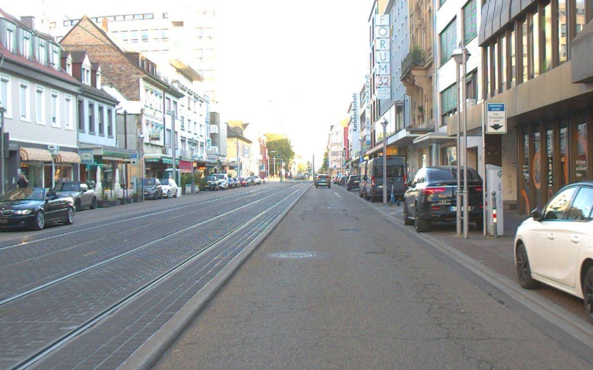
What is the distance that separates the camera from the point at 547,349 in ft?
20.7

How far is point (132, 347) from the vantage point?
622cm

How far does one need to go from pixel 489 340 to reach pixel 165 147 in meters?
69.7

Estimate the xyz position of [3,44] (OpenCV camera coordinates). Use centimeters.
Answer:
(-1588, -730, 3974)

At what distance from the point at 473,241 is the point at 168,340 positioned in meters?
10.8

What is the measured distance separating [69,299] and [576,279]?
5.89m

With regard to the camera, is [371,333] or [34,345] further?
[371,333]

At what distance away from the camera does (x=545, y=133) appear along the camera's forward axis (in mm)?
22090

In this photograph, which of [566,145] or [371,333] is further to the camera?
[566,145]

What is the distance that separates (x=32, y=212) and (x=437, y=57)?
25837 millimetres

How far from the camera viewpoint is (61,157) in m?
44.8

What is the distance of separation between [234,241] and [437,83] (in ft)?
89.5

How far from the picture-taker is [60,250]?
15.1 meters

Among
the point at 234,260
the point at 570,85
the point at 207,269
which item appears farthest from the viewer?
the point at 570,85

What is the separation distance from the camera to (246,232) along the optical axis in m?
19.1

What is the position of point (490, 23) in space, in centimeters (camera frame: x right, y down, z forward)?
(759, -601, 2763)

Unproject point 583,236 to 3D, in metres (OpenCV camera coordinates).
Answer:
(3.04, 0.53, 7.49)

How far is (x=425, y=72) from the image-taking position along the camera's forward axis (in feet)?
147

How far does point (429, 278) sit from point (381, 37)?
57.9 m

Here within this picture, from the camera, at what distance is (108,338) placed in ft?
21.7

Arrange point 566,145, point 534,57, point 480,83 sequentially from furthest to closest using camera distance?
point 480,83
point 534,57
point 566,145

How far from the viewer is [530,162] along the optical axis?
2326 cm

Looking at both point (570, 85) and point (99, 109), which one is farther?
point (99, 109)
